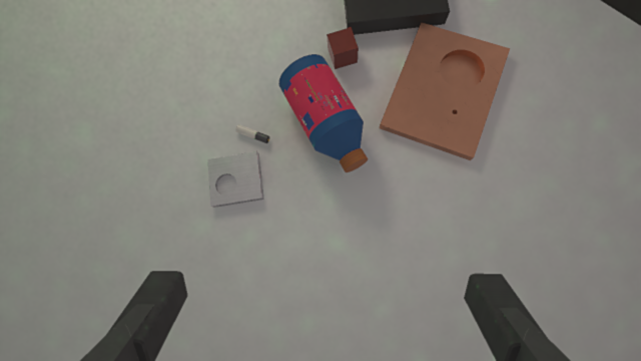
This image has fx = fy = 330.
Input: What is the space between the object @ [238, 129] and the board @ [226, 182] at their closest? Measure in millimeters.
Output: 14 millimeters.
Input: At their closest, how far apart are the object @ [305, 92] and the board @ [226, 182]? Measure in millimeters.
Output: 64 millimeters.
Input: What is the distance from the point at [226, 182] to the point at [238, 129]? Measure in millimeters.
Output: 68 millimeters.
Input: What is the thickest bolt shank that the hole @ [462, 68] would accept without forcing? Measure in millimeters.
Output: 55 millimeters.
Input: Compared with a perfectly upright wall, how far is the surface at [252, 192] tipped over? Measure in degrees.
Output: 90 deg.
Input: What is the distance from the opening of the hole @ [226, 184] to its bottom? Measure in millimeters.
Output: 6 millimeters.
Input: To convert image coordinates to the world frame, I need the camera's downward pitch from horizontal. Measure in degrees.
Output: 76 deg.
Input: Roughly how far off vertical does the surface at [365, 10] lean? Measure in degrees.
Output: 90 deg.
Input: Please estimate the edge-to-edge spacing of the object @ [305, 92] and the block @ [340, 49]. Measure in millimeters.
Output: 14 millimeters.
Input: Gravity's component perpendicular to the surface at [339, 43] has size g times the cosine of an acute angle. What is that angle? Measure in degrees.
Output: 0 deg.
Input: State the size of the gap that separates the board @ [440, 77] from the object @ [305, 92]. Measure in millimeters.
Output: 26 millimeters.
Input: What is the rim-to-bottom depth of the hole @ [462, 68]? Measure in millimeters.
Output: 11 millimeters.
